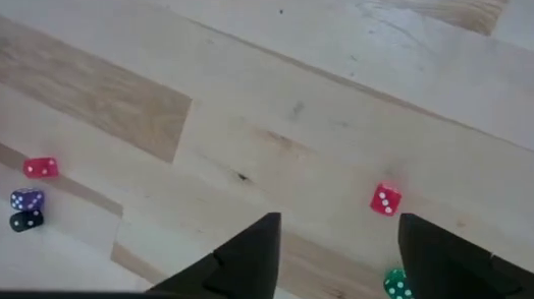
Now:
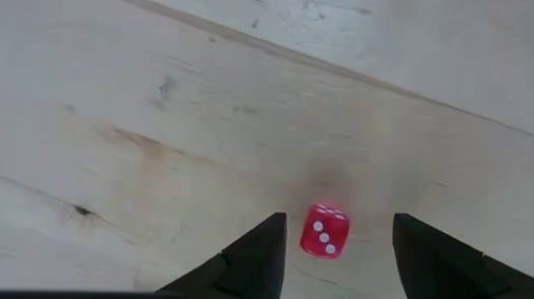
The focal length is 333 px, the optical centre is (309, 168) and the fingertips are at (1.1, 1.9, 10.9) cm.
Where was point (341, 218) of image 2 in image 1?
[397, 192]
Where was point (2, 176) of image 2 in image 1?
[201, 154]
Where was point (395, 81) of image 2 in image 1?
[439, 112]
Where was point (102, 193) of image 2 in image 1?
[256, 168]
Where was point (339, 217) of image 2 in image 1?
[395, 191]
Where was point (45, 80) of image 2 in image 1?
[230, 102]
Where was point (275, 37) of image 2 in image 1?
[364, 81]
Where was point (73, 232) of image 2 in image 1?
[236, 190]
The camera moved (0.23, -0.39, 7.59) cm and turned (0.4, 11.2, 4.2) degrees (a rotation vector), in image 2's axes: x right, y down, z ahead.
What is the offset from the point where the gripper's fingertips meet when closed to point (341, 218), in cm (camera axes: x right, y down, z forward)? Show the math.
In image 1: (397, 192)
Lens distortion: small
With the camera's turn undone = (397, 192) rotated by (-0.4, -11.2, -4.2) degrees = (332, 190)
Parallax in y = 190 − 218 = -28 px
Pixels from centre = 190 − 168 = 22 px
Depth = (focal length × move down − pixels from centre × move ahead) / parallax = (333 × (-0.39) − 22 × 7.59) / (-28) = (-129.87 − 166.98) / (-28) = -296.85 / (-28) = 10.6 cm
Right of the camera = (x − centre x) × depth / focal length = (341 − 309) × 10.6 / 333 = 1.0 cm
Down from the camera = (y − centre y) × depth / focal length = (218 − 168) × 10.6 / 333 = 1.6 cm
From the fingertips = (right, down, depth) − fingertips = (1.0, 1.6, 10.6) − (1.1, 1.9, 10.9) = (-0.1, -0.3, -0.3) cm
Between the fingers? yes
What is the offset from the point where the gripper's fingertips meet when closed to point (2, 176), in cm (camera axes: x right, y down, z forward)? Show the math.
In image 1: (201, 154)
Lens distortion: small
With the camera's turn undone = (201, 154) rotated by (-0.4, -11.2, -4.2) degrees = (122, 166)
Parallax in x = 122 − 2 = 120 px
Pixels from centre = 122 − 309 = -187 px
Depth = (focal length × move right − pixels from centre × move ahead) / parallax = (333 × 0.23 − (-187) × 7.59) / 120 = (76.59 − (-1419.33)) / 120 = 1495.92 / 120 = 12.5 cm
Right of the camera ≈ -11.7 cm
Down from the camera ≈ 0.3 cm
From the fingertips = (right, down, depth) − fingertips = (-11.7, 0.3, 12.5) − (1.1, 1.9, 10.9) = (-12.8, -1.6, 1.6) cm
Between the fingers? no
